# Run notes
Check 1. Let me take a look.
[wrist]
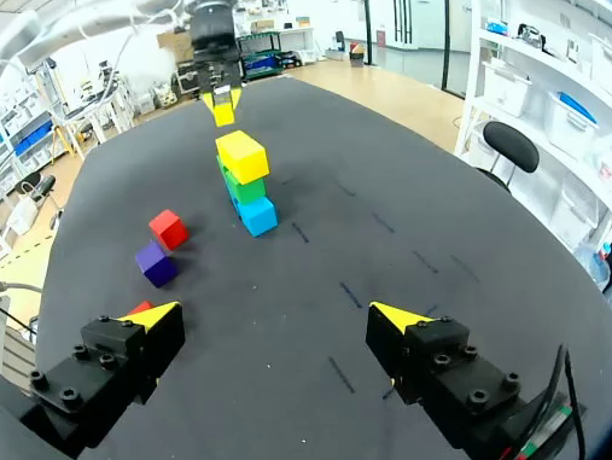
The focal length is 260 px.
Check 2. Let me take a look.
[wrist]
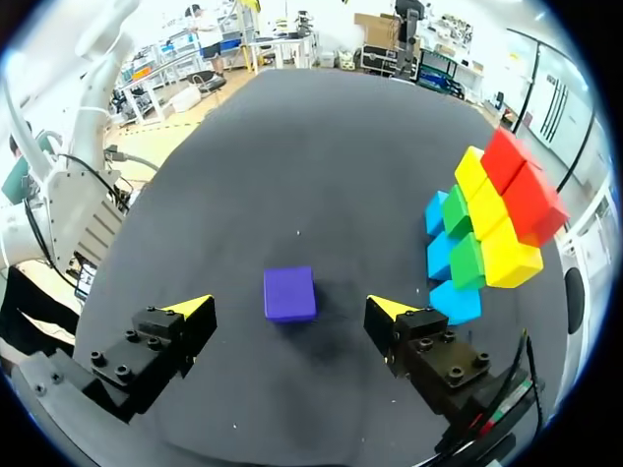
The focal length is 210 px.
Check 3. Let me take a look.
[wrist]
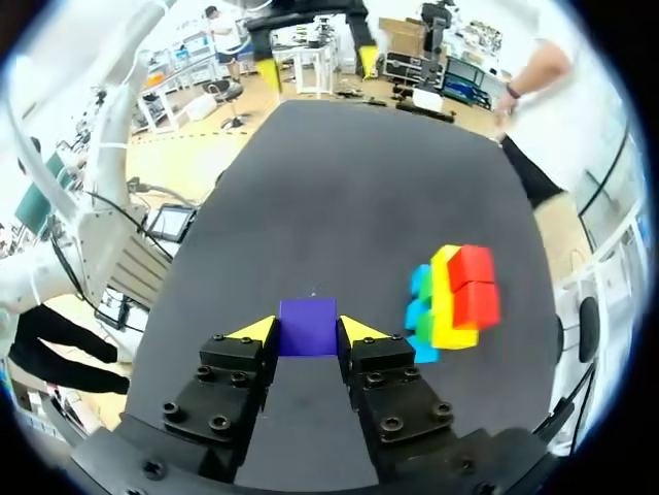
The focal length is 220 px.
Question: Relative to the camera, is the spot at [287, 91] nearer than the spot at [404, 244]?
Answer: nope

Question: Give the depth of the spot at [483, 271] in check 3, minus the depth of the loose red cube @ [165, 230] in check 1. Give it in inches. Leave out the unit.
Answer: -4.6

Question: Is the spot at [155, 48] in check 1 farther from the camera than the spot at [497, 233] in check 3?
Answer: yep

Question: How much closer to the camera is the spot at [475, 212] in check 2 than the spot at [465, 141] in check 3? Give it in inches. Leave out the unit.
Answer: 12.6

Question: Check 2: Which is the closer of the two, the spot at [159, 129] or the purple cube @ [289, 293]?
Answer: purple cube @ [289, 293]

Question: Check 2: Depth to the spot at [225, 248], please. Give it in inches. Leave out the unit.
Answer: 6.4

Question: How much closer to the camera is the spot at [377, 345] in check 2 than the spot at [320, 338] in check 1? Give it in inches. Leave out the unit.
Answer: 4.1

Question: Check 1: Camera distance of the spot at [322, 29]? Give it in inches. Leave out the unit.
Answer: 145.3

